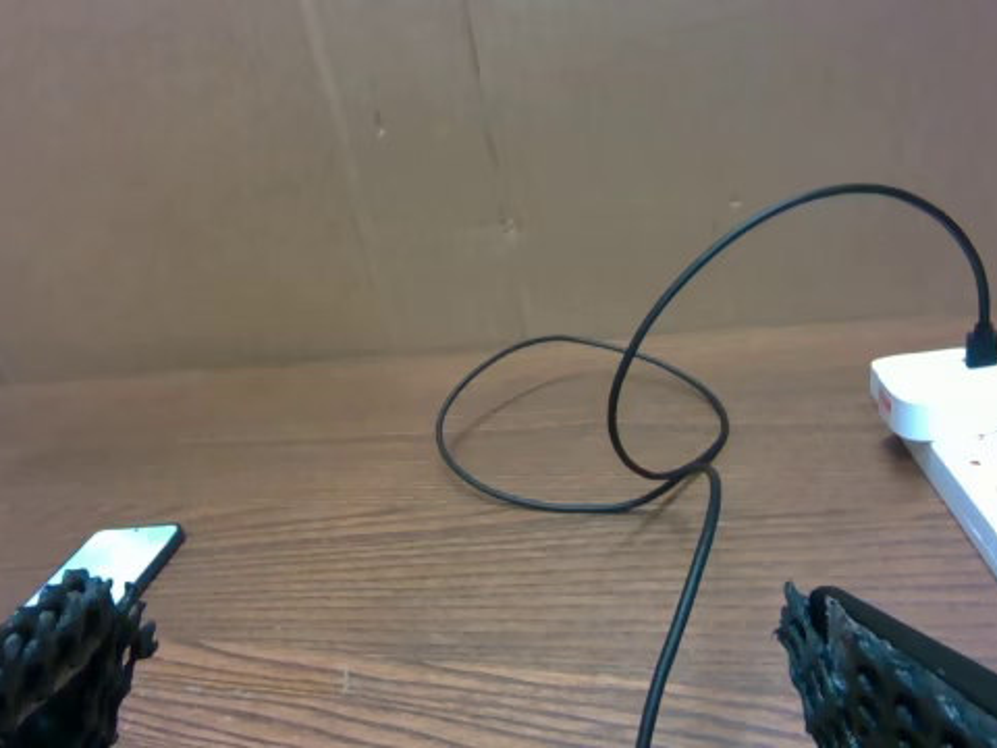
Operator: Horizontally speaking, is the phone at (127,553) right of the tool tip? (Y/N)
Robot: N.
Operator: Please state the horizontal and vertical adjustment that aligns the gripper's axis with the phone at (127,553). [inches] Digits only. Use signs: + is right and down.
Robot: -9.2, 9.0
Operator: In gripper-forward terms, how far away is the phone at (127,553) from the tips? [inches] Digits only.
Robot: 11.2
